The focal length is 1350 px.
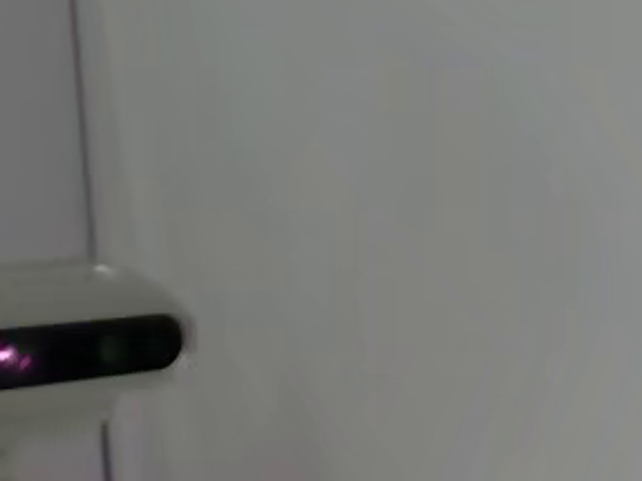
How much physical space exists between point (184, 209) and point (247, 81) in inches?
4.96

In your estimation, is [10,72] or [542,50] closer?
[542,50]

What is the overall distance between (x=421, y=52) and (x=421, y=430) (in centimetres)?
21.2

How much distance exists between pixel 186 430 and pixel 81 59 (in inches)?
12.16

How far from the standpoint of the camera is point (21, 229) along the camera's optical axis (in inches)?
40.42

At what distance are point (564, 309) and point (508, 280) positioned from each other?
3.9 cm

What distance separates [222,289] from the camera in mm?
943

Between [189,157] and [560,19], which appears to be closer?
[560,19]

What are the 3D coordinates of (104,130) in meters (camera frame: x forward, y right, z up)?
(1.084, -0.174, 0.088)

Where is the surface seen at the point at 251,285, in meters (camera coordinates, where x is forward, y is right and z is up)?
(0.910, -0.047, -0.030)

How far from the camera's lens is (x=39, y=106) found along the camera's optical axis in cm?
103.6

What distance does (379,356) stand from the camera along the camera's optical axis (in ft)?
2.613

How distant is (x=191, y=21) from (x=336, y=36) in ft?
0.579

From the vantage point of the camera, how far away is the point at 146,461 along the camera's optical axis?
1.072 m

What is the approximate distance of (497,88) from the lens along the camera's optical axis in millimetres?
709

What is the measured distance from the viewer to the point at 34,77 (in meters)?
1.033

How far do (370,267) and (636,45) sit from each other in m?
0.227

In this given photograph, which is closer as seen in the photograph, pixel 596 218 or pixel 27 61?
pixel 596 218

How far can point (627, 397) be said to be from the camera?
65.2cm

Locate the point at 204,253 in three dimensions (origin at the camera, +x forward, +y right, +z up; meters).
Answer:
(0.962, -0.083, -0.009)

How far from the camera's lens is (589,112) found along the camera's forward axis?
660mm
